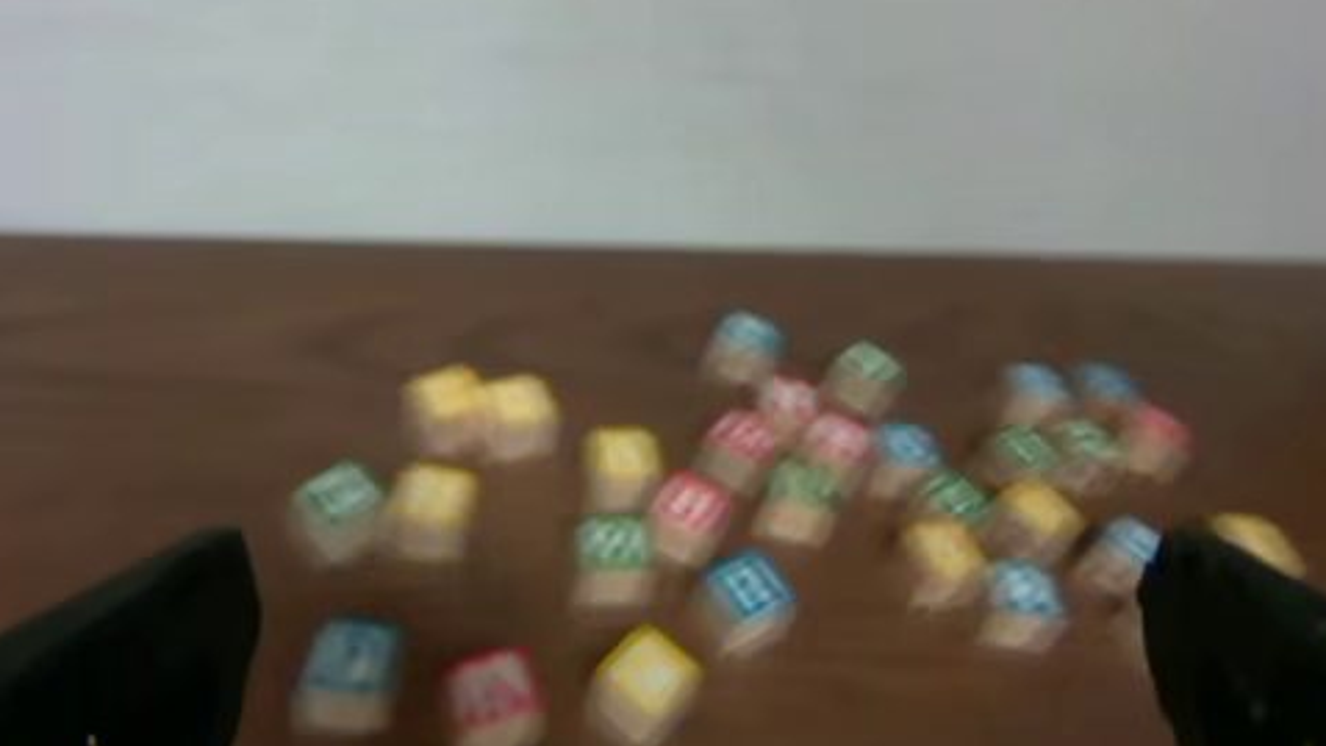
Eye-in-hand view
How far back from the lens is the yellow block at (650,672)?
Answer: The camera is 15.0 in from the yellow block at (650,672).
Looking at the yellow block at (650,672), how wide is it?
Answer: Around 1.4 in, I'd say.
